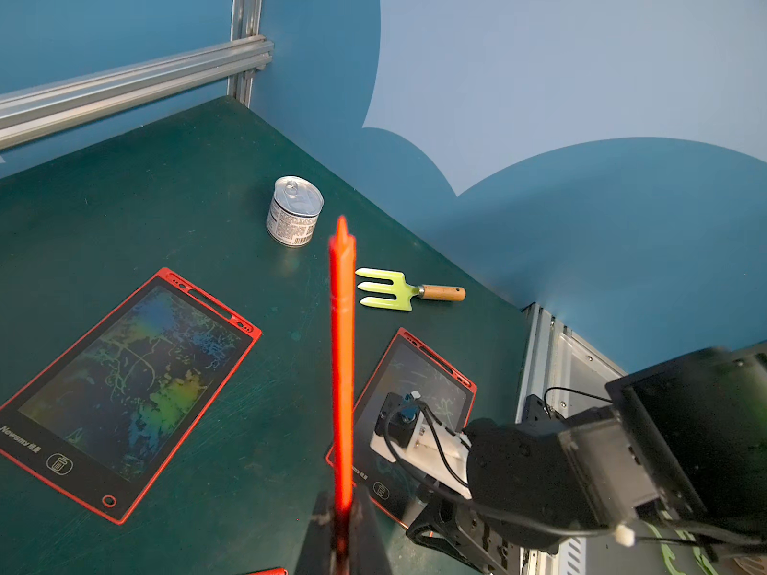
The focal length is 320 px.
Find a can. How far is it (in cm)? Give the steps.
Location: (295, 206)
Endpoints: (270, 204), (317, 219)
Apparent span = √((317 − 270)² + (219 − 204)²) = 49 px
Actual span ≈ 6.7 cm
Depth = focal length × actual span ÷ apparent span = 320 × 6.7 ÷ 49 = 43.8 cm
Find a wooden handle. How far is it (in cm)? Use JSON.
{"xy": [433, 292], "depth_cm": 52.6}
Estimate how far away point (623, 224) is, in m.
0.503
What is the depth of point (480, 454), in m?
0.217
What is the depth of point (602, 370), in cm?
61.4
